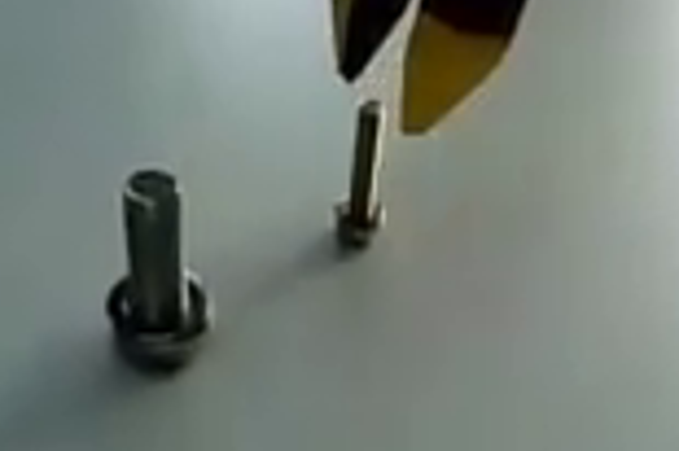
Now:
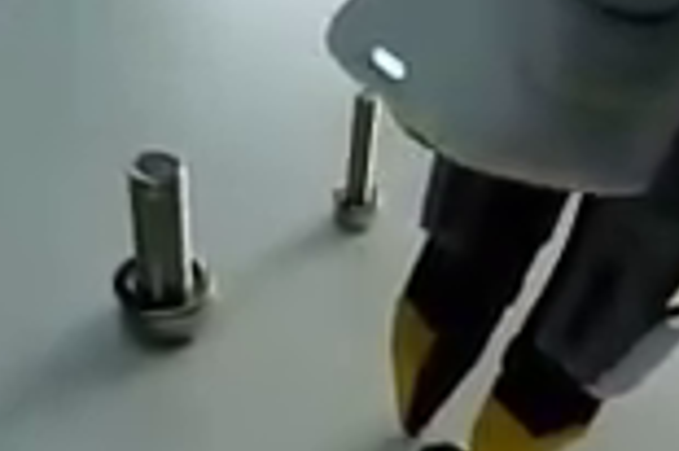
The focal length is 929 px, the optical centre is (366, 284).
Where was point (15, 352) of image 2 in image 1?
[8, 369]
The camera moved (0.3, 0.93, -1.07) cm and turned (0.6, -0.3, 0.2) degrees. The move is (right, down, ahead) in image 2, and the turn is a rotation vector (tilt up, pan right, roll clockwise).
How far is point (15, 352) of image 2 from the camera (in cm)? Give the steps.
In image 1: (8, 369)
Lens distortion: too large to triangulate
Estimated depth: about 32.1 cm
